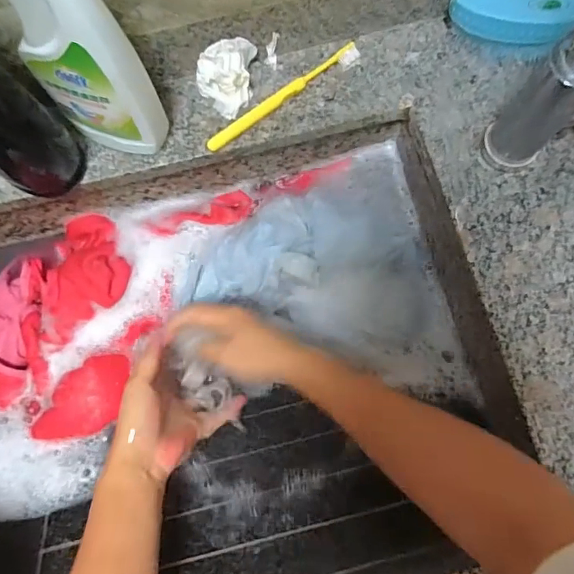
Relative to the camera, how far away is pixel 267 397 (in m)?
0.505

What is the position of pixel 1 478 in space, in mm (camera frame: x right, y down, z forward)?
(-285, 191, 455)

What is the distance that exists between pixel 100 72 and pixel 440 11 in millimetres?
336

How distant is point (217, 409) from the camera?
465 mm

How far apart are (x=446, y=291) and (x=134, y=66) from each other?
0.359 meters

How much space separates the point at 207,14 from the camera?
0.395 meters

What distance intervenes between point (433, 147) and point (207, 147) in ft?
0.702

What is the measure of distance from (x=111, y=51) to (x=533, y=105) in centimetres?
31.7

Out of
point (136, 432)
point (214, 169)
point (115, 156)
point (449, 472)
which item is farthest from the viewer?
point (214, 169)

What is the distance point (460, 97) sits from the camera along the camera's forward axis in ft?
1.459

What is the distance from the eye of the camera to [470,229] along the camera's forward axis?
16.21 inches

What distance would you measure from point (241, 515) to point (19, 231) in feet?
1.252

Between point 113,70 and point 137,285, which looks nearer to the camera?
point 113,70

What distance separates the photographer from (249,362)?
389 mm

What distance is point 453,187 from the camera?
0.421 m

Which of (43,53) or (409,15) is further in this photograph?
(409,15)

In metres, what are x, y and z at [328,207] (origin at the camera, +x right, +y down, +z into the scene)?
(0.046, -0.089, 0.508)

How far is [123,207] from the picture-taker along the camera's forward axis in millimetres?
513

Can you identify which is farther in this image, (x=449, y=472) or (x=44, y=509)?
(x=44, y=509)

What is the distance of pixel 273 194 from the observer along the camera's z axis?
53.3 cm

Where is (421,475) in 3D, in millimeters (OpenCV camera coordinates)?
(97, 135, 327)

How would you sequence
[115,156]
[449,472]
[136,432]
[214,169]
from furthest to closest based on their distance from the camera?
[214,169] > [115,156] > [136,432] > [449,472]

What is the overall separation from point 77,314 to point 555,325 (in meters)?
0.462
